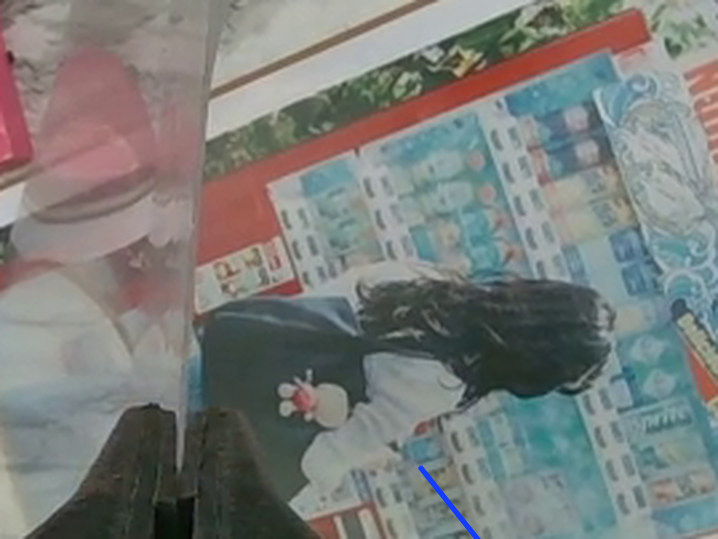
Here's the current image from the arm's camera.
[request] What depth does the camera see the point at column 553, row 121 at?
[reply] 38.4 cm.
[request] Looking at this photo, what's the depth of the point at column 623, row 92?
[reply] 37.9 cm.
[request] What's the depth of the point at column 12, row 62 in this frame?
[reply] 43.4 cm.
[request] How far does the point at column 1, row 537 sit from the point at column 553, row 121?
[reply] 28.8 cm.
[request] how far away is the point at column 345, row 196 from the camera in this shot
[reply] 40.0 cm.
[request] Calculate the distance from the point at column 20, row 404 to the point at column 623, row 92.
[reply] 27.2 cm.
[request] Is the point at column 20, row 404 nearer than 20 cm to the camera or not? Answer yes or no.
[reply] No.
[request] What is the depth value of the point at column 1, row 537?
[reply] 44.2 cm.
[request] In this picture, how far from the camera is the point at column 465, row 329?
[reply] 39.1 cm.
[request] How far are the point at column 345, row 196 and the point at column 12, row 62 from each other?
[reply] 15.8 cm.
